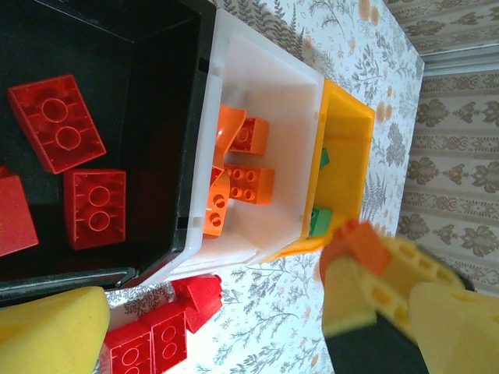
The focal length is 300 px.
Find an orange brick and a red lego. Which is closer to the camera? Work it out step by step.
Orange brick: at (252, 183), depth: about 26.5 cm
Red lego: at (51, 112), depth: about 16.5 cm
Depths: 16.5 < 26.5
Closer: red lego
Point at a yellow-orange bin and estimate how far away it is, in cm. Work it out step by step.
Location: (345, 120)
Opposite edges: (308, 252), (357, 100)
Size in the image = sqrt((357 - 308)^2 + (252 - 100)^2) = 160 px
Real size: about 17.7 cm
Depth = focal length * real size / size in the image = 300 * 17.7 / 160 = 33.2 cm
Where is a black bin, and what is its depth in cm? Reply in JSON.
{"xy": [136, 54], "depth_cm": 20.9}
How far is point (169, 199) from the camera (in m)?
0.172
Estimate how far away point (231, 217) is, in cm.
30.5
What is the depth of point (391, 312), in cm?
13.6
